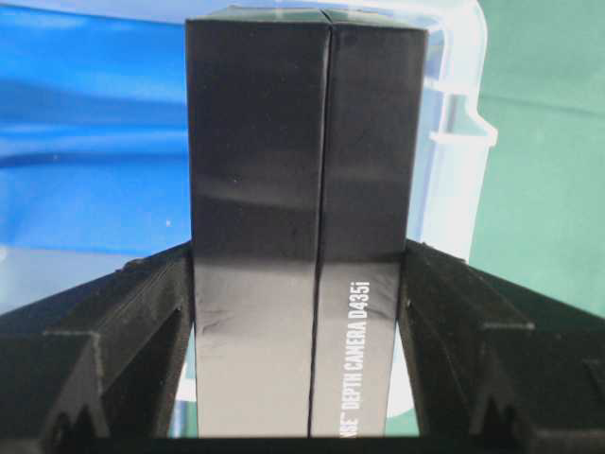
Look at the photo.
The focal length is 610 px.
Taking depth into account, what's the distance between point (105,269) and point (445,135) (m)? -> 0.277m
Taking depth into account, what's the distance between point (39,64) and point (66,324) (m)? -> 0.345m
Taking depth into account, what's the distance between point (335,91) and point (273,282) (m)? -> 0.047m
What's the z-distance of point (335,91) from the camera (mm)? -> 129mm
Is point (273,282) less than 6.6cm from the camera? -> nope
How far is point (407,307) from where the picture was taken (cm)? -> 14.7cm
